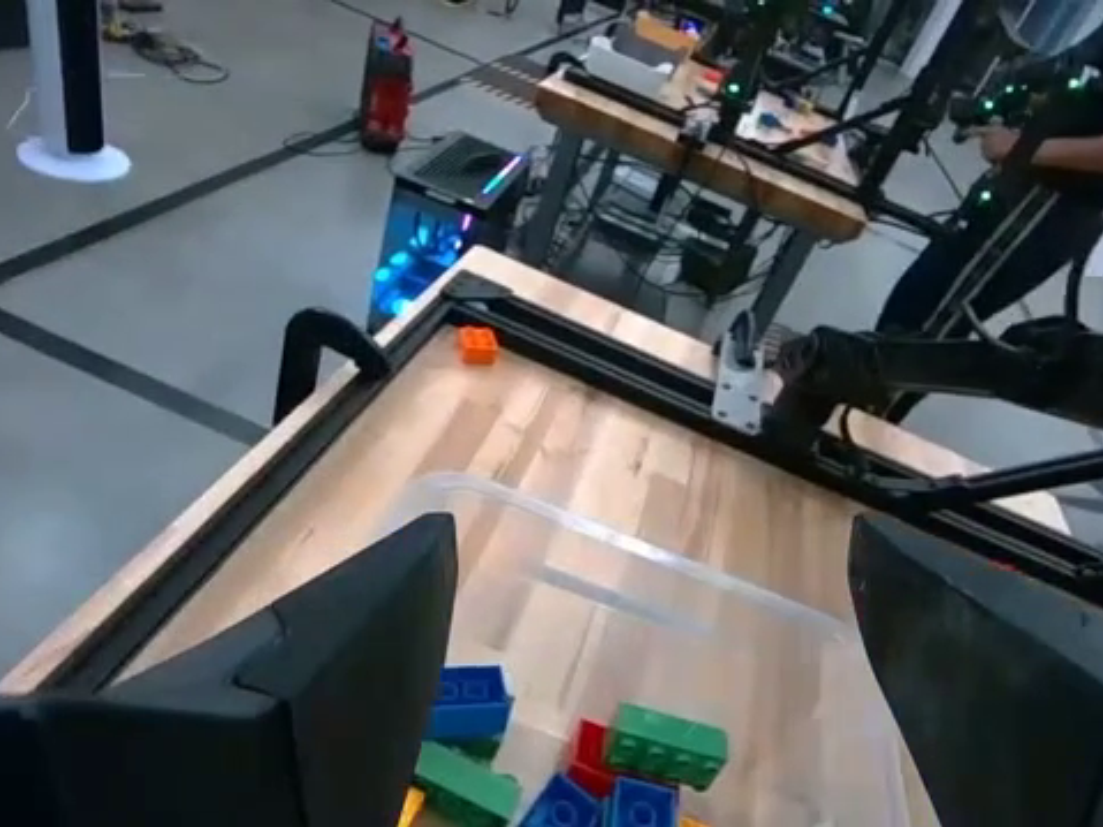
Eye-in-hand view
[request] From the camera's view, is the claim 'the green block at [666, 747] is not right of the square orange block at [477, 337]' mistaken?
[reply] yes
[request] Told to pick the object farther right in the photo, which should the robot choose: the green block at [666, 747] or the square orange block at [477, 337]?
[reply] the green block
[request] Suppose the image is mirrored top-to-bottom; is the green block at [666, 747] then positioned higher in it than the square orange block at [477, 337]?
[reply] yes
